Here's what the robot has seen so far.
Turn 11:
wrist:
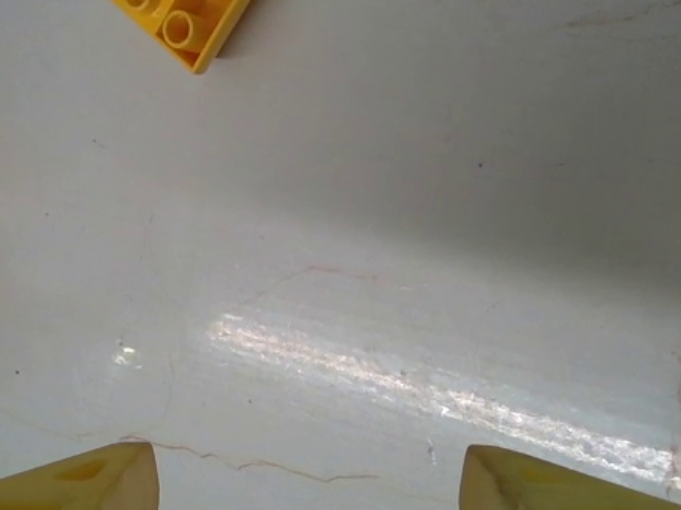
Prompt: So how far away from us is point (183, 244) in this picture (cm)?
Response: Roughly 18.6 centimeters

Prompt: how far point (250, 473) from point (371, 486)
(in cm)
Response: Roughly 4.1 centimeters

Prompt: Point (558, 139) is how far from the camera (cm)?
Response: Roughly 14.6 centimeters

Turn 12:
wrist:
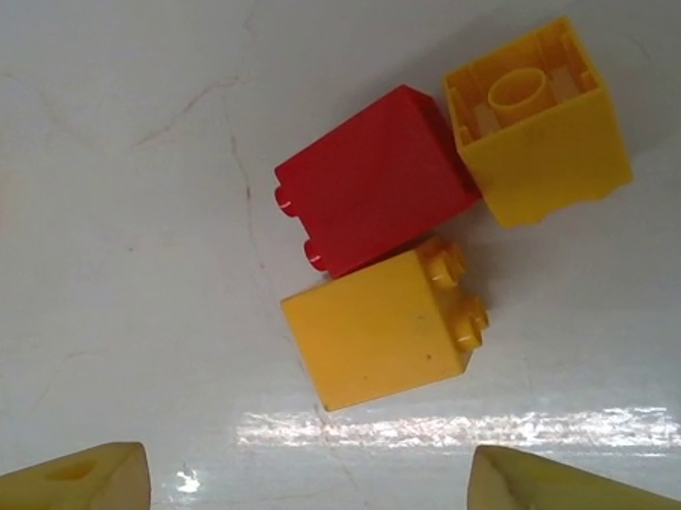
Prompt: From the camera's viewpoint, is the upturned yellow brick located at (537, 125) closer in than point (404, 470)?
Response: Yes

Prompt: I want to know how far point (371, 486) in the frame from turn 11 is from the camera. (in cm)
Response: Roughly 17.8 centimeters

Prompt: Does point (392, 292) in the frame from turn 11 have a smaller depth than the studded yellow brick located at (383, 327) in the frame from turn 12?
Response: No

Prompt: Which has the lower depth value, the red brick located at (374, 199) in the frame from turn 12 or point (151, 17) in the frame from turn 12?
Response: The red brick located at (374, 199) in the frame from turn 12

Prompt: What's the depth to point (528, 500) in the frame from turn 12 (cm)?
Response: Roughly 7.4 centimeters

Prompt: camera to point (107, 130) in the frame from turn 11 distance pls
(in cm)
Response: Roughly 18.8 centimeters

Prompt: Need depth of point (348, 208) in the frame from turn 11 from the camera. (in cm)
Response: Roughly 16.6 centimeters

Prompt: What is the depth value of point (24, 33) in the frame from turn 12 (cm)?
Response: Roughly 20.4 centimeters

